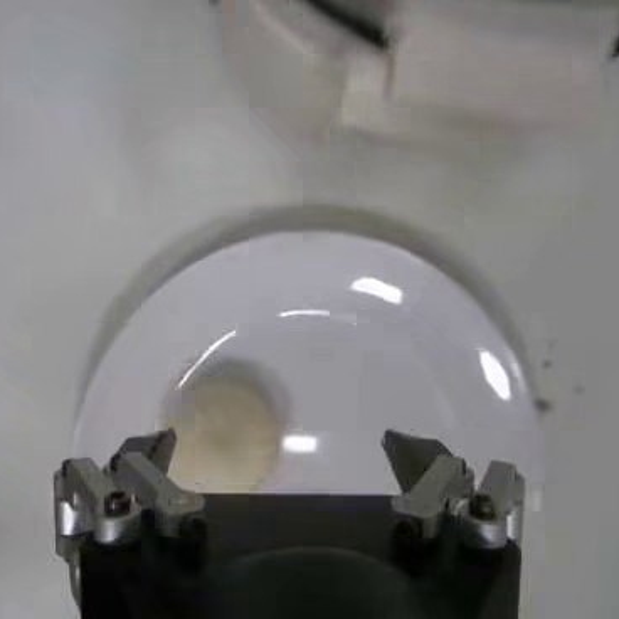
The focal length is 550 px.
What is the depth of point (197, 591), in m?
0.124
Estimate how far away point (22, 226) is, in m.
0.363
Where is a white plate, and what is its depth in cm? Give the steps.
Position in the image: (374, 349)
Opposite edges: (107, 351), (521, 375)
Apparent size = sqrt((521 - 107)^2 + (375 - 351)^2) = 415 px
Physical size ≈ 27.5 cm
Distance = focal length * physical size / apparent size = 550 * 27.5 / 415 = 36.4 cm
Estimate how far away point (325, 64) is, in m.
0.288
